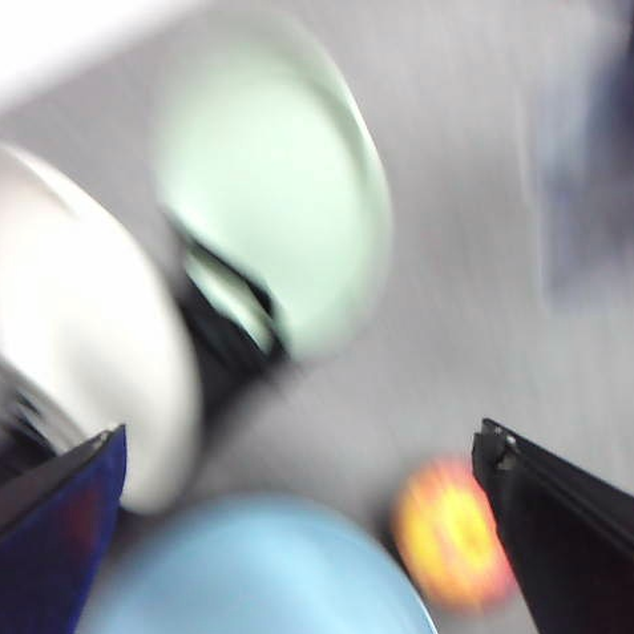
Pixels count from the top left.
<question>How far off are the gripper fingertips from the blue plate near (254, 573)? Round it.</question>
<answer>28 centimeters</answer>
<question>What left-right and up-down translation of the end effector aligns it with the apple, leaving depth alone? Round it.</question>
<answer>Right 8 centimeters, down 16 centimeters</answer>
<question>How far forward must the end effector still travel before its fingertips draw level with the apple? Round it.</question>
<answer>16 centimeters</answer>
